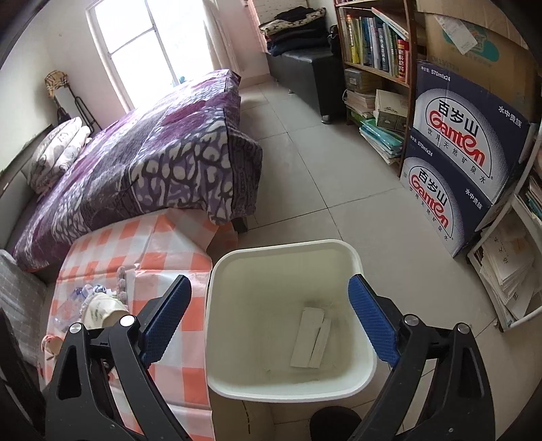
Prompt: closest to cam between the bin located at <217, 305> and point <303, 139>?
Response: the bin located at <217, 305>

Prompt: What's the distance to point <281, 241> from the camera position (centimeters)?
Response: 65.0 centimeters

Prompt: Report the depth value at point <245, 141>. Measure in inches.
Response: 19.4 inches

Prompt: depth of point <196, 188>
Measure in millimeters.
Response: 456 millimeters

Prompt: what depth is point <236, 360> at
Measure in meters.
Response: 0.291 meters

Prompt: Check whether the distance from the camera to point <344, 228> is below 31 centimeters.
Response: nope

